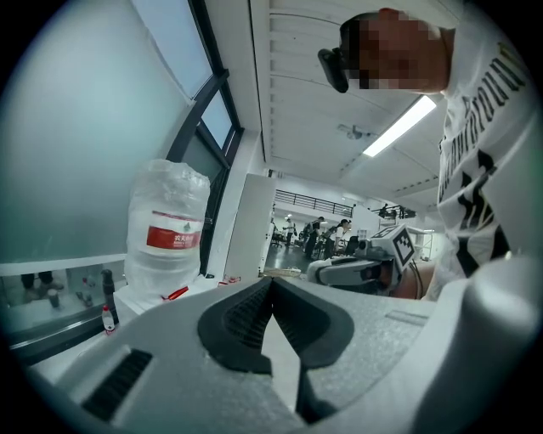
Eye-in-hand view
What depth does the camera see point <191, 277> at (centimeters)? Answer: 42.3 cm
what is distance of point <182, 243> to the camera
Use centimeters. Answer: 35.1 cm
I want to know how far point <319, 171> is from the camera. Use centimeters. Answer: 314.2 cm
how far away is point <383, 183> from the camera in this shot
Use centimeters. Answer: 280.8 cm
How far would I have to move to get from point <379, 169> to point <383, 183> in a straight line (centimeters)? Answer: 80.7 cm
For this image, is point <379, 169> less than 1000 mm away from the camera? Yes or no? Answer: no
